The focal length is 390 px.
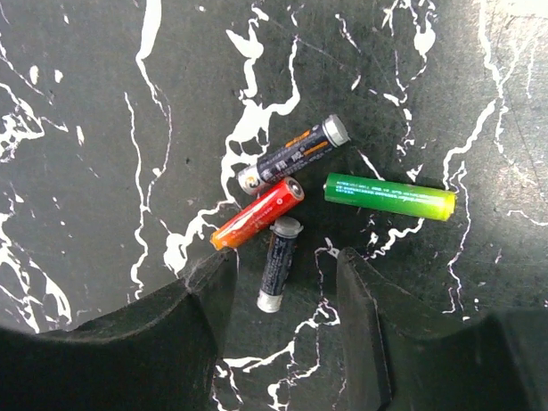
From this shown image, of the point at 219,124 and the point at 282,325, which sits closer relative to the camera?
the point at 219,124

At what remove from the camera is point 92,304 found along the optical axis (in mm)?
211

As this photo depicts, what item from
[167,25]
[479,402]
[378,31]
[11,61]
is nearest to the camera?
[479,402]

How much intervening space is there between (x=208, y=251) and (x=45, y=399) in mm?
126

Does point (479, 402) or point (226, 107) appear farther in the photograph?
point (226, 107)

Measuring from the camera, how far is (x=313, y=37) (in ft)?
0.404

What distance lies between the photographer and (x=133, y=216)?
17.7 cm

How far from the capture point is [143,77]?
0.148 metres

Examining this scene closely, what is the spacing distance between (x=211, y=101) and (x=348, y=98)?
5.0cm

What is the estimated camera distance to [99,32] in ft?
0.483

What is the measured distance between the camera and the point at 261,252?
16.2 cm

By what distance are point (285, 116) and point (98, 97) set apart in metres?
0.077

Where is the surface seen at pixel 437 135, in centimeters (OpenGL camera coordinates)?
(5.3, 2.3, -12.2)

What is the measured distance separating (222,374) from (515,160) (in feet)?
0.550

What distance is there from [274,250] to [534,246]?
9.3 centimetres

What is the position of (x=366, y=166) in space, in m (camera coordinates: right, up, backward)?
(0.033, 0.014, -0.134)

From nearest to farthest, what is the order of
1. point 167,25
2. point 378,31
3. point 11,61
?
1. point 378,31
2. point 167,25
3. point 11,61

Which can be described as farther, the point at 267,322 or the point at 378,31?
the point at 267,322

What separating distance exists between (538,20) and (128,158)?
0.151 m

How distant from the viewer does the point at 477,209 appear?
0.127 m

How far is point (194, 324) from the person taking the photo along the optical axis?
0.304 ft

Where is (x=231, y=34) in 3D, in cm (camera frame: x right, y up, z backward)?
(-1.4, 5.7, -13.1)

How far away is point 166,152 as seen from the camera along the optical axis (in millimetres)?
158
